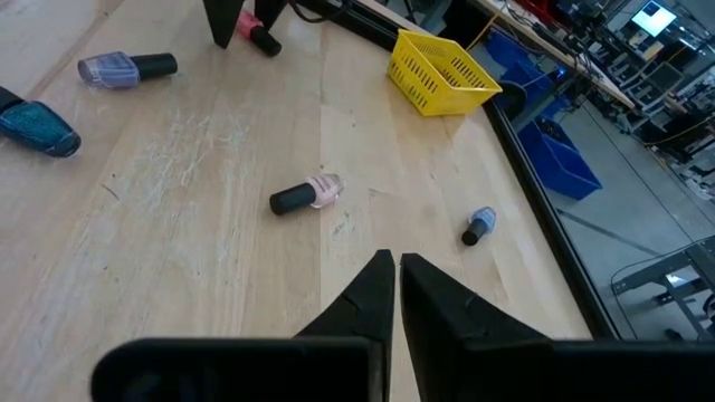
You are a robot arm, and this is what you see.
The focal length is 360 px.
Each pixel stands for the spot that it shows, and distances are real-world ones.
(1) Please estimate how far the spot at pixel (x=20, y=329) lies from the spot at pixel (x=540, y=248).
Solution: About 44.3 cm.
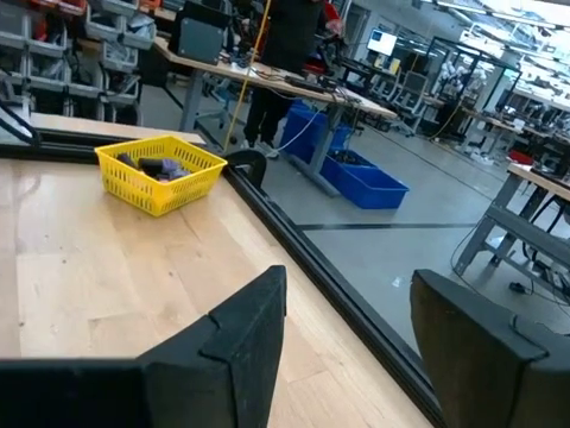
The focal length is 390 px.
(2) Please estimate how far the spot at pixel (x=335, y=101) lies from the spot at pixel (x=27, y=275).
Solution: About 244.4 cm.
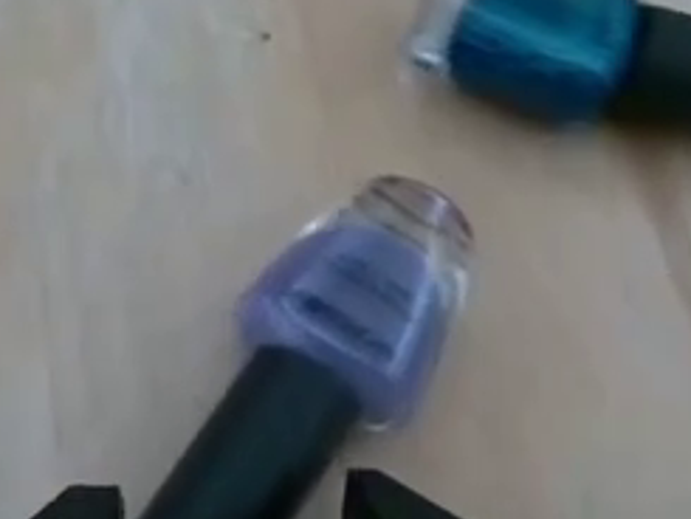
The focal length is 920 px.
(3) Please estimate how far the spot at pixel (x=636, y=311) lies from the spot at pixel (x=503, y=128).
Solution: About 3.6 cm.
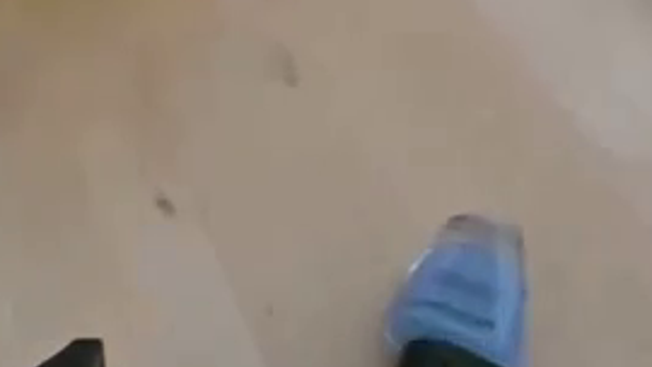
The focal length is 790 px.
(4) Please estimate how far the spot at pixel (x=201, y=54) lies from the spot at pixel (x=228, y=305).
Solution: About 7.1 cm.
